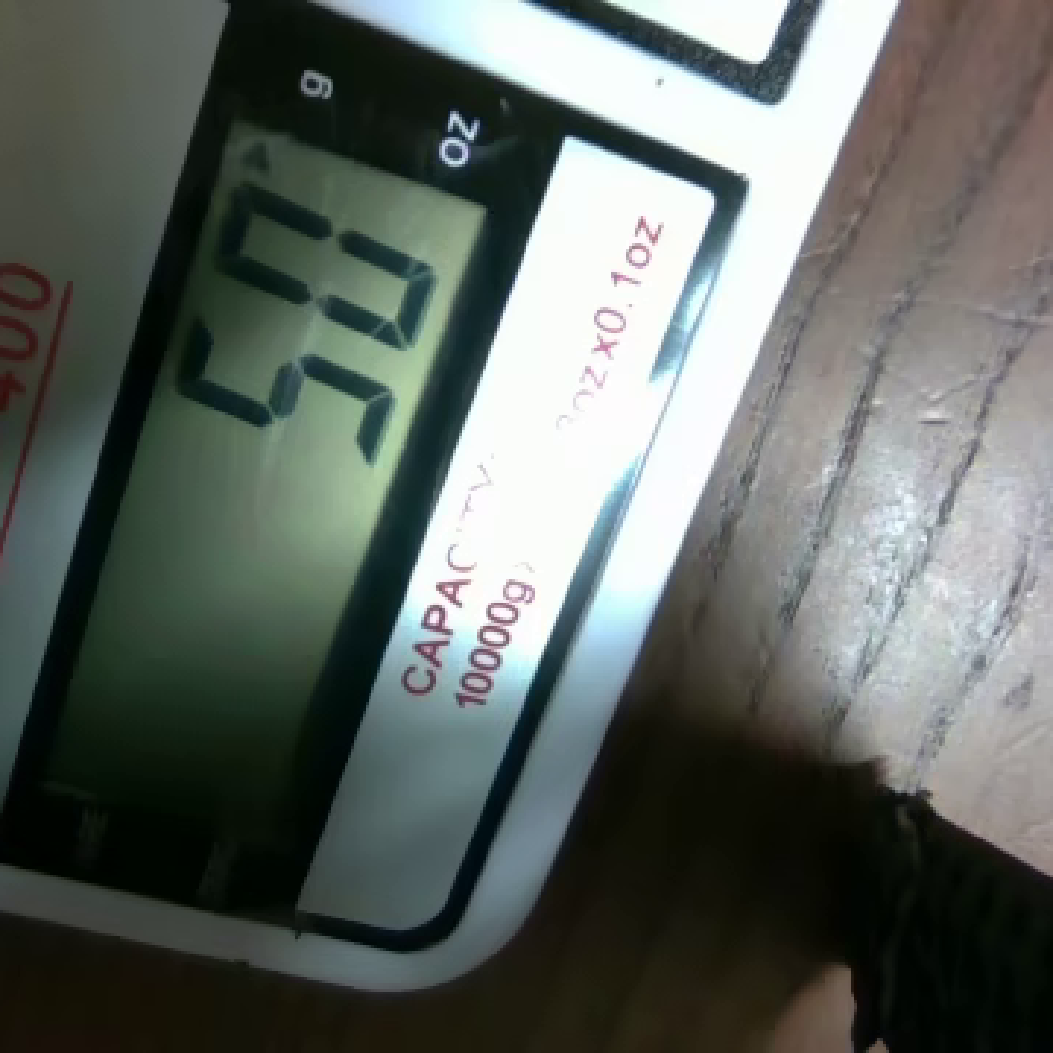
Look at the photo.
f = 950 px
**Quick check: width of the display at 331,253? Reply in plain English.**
19 millimeters or so.

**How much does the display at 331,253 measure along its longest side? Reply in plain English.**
53 millimeters, roughly.

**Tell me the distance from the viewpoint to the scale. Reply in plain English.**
The scale sits about 70 millimeters away.

